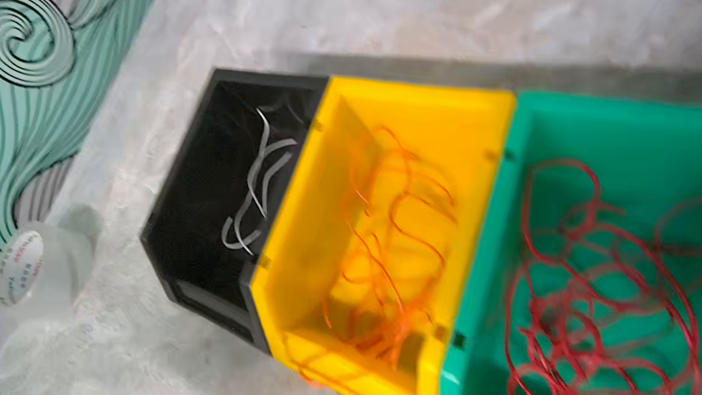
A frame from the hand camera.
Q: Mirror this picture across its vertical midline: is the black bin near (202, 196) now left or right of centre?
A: right
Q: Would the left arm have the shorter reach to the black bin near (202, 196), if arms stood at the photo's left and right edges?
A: yes
